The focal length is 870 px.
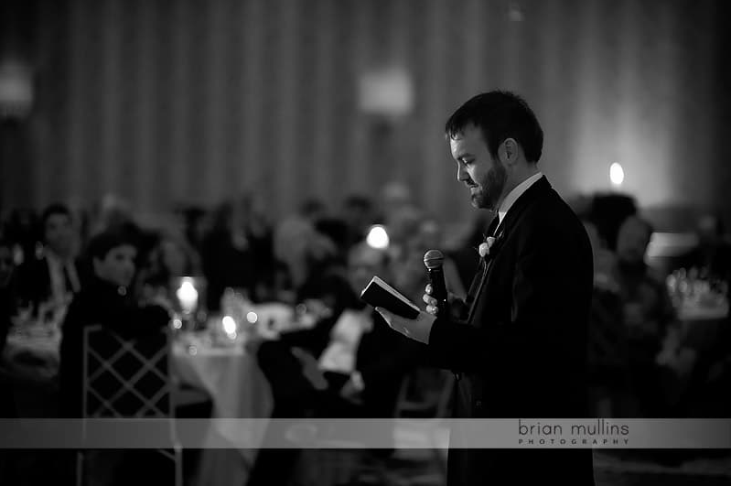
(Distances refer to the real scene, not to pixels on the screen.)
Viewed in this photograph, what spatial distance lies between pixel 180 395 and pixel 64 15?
7.76 m

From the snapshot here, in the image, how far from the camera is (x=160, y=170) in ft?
35.2

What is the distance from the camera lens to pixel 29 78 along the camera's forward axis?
421 inches

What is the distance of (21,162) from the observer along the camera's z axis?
1075 centimetres

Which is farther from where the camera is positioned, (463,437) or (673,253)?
(673,253)

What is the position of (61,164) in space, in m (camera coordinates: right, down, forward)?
(-3.76, -0.97, 10.73)

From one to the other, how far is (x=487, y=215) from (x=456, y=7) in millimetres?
3772

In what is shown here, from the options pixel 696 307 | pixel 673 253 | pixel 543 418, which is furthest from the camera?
pixel 673 253

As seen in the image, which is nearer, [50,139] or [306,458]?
[306,458]

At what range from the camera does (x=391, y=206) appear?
380 inches

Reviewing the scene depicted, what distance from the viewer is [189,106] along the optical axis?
10717mm

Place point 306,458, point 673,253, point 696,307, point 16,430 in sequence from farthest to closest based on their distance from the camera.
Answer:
point 673,253, point 696,307, point 306,458, point 16,430

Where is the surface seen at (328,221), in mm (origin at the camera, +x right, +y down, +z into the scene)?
(-319, -191, 7562)

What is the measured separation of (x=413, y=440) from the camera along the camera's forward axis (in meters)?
4.11

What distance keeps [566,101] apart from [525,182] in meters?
9.10

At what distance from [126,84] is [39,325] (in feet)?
21.1

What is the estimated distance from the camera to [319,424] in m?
4.21

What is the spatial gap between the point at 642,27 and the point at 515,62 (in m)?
1.64

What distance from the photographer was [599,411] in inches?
192

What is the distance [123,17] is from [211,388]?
759 centimetres

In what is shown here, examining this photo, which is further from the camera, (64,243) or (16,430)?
(64,243)

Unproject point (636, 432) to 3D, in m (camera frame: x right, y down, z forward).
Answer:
(1.59, 1.11, 5.10)

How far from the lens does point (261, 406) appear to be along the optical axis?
15.2 ft
